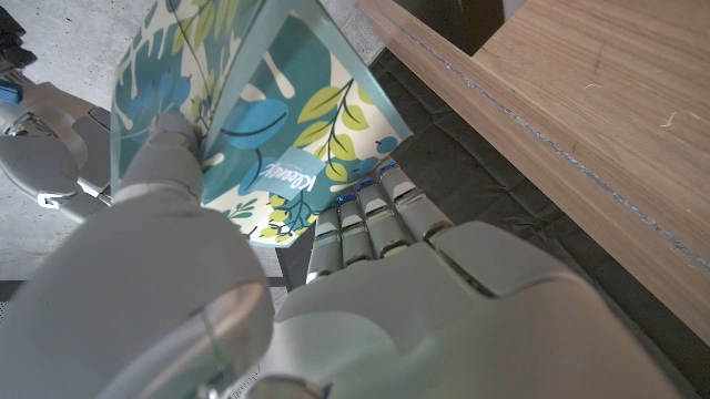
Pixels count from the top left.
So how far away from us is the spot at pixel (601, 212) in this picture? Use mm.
~379 mm
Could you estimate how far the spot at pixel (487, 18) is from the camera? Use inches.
~5.1 in
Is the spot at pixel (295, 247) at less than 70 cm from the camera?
no
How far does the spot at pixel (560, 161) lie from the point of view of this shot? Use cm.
~37.3 cm
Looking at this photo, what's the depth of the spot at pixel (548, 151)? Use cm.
~38.1 cm
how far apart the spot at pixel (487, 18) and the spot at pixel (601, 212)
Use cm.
~41.1 cm
